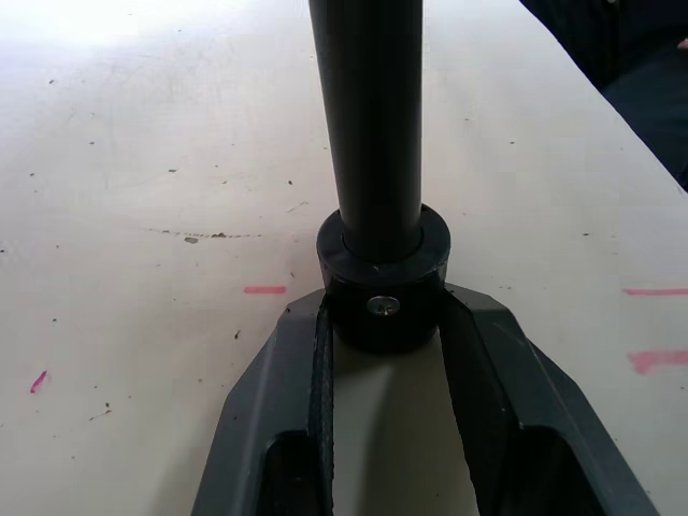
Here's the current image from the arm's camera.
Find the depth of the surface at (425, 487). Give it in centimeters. 8.2 centimeters
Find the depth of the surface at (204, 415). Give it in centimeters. 9.4 centimeters
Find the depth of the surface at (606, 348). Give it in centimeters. 10.4 centimeters
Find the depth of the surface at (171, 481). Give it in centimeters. 8.5 centimeters
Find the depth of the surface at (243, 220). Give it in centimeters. 13.6 centimeters
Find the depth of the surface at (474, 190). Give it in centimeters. 14.6 centimeters
